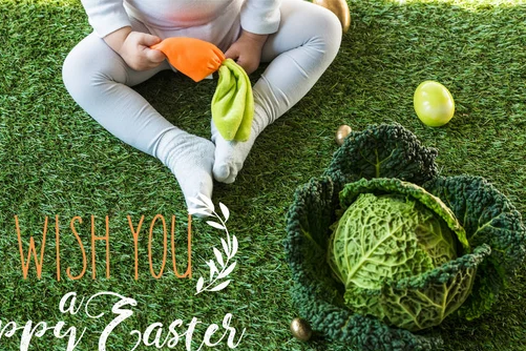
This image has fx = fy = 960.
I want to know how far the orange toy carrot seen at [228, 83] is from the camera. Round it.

1.2 m.

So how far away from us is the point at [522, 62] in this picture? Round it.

1.3 m.

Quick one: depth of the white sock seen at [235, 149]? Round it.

1.2 m.

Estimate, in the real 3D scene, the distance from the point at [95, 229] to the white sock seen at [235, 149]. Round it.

0.2 m.

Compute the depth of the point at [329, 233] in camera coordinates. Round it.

1.1 m.

